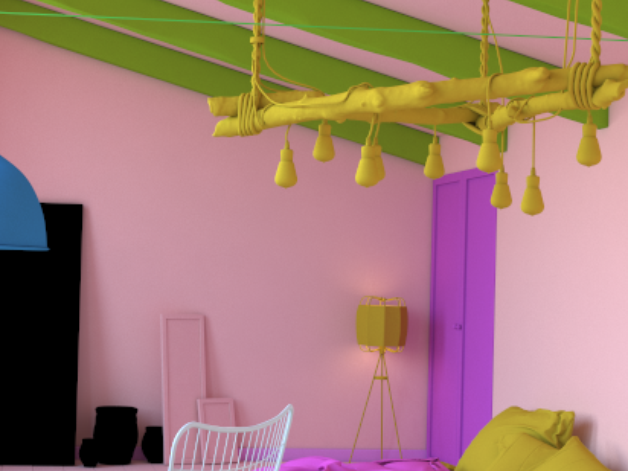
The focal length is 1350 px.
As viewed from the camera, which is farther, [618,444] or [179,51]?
[179,51]

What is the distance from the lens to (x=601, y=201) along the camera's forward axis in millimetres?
8822

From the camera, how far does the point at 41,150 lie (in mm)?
11607

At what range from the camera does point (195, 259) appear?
11874 mm

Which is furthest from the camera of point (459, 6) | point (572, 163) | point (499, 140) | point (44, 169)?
point (44, 169)

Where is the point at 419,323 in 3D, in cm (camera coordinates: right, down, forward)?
(95, 80, 1230)

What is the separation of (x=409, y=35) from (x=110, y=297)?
14.4 ft

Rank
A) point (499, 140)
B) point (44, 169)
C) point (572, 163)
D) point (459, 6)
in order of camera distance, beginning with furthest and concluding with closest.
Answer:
point (44, 169) > point (499, 140) > point (572, 163) > point (459, 6)

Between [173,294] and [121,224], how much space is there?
2.51ft

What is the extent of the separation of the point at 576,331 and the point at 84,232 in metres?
4.57

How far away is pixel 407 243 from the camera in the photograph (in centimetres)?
1229

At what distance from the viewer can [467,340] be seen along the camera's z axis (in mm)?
11349

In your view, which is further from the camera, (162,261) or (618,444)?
(162,261)

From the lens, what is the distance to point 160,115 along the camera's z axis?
1184 cm

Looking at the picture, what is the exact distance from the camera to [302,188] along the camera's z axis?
12.1 m

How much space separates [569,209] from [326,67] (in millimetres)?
2176

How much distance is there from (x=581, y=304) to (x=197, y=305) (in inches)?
156

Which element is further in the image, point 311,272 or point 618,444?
point 311,272

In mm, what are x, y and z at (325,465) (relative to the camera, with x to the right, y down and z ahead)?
(69, 1449, 8550)

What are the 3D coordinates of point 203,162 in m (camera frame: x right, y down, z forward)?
(-0.98, -0.65, 11.91)

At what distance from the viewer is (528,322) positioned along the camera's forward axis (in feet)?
32.8

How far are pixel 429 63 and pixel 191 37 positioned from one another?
2.27 m

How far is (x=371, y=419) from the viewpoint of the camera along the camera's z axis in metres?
12.2
